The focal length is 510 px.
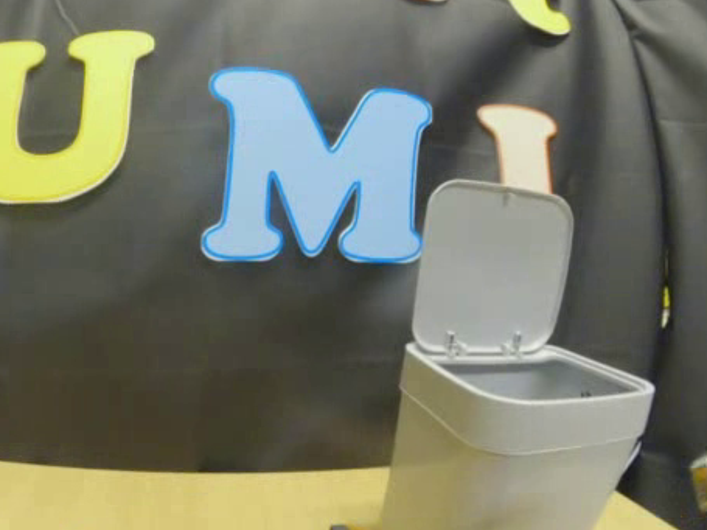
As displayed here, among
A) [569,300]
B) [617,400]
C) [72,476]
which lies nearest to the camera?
[617,400]

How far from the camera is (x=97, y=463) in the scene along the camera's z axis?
59.9 centimetres

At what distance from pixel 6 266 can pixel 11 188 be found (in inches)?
4.87

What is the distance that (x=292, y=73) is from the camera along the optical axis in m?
0.66

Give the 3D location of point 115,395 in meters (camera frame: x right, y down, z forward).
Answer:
(-0.322, 0.205, 0.605)

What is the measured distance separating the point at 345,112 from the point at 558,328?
1.677ft

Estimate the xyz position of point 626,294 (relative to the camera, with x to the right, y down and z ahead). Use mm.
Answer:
(516, 43, 824)

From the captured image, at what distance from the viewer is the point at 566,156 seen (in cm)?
79.1

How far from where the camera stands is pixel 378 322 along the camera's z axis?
719mm

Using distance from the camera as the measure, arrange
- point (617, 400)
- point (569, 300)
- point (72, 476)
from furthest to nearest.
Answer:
point (569, 300) > point (72, 476) > point (617, 400)

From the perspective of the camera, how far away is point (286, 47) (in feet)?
2.17

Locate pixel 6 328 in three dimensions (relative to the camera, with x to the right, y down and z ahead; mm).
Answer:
(-466, 92, 550)

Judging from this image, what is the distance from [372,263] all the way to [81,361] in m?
0.44

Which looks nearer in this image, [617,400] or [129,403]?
[617,400]

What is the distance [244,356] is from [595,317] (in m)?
0.61

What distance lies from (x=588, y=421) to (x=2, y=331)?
2.281ft

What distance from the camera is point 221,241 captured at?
0.64 m

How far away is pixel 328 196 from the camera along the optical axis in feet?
2.24

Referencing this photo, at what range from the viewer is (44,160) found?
558mm

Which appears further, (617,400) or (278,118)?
(278,118)

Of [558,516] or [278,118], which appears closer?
[558,516]

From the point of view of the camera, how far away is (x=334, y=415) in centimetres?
70.6

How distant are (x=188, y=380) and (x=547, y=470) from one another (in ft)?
1.60
